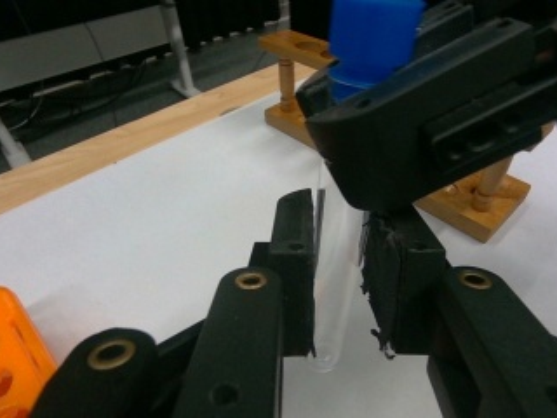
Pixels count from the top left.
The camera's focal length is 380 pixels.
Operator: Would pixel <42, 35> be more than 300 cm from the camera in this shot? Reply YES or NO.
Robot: NO
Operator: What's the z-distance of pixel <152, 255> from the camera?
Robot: about 27.1 cm
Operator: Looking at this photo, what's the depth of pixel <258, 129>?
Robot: about 38.5 cm
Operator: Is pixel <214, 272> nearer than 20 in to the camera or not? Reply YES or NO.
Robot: YES
